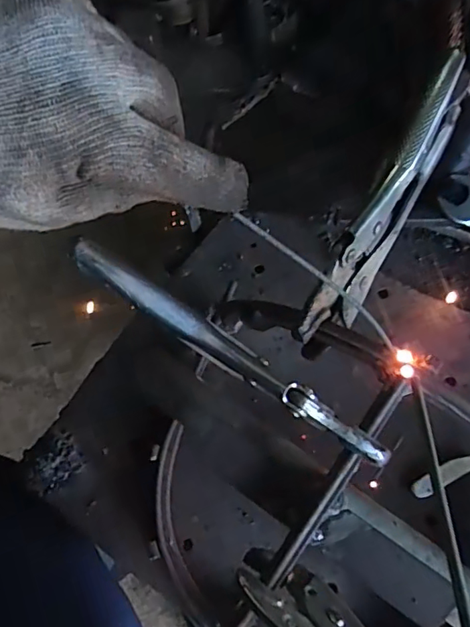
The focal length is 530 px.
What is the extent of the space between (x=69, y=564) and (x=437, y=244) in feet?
1.171

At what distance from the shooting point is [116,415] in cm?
38.7

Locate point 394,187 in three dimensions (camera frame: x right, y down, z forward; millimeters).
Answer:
(84, -66, 284)

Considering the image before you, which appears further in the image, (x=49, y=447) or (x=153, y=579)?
(x=49, y=447)

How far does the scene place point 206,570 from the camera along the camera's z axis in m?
0.350

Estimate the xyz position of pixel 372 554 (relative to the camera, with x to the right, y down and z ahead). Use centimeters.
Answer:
(6.7, 11.8, 25.9)

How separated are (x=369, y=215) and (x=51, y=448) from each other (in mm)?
270

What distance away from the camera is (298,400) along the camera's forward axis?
239 millimetres

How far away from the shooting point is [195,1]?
1392mm

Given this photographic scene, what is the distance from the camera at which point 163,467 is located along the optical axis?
35.6 centimetres

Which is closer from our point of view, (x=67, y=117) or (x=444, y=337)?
(x=67, y=117)

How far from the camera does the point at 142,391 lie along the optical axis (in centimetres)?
39.0

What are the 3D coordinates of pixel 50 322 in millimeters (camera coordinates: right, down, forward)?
(-452, 23, 1290)

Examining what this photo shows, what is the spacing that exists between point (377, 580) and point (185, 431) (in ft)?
0.546

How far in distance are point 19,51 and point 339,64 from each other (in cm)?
43.6

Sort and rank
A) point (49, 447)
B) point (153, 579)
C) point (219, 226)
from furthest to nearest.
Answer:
point (219, 226), point (49, 447), point (153, 579)

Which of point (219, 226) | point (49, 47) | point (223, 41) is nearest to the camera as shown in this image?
point (49, 47)

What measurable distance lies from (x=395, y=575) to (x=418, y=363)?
10.3 centimetres

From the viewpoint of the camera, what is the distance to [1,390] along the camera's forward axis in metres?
1.258

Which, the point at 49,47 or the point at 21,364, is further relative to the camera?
the point at 21,364

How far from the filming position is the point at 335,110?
0.548 m

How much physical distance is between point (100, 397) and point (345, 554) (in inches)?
8.21

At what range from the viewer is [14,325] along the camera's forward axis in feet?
4.260
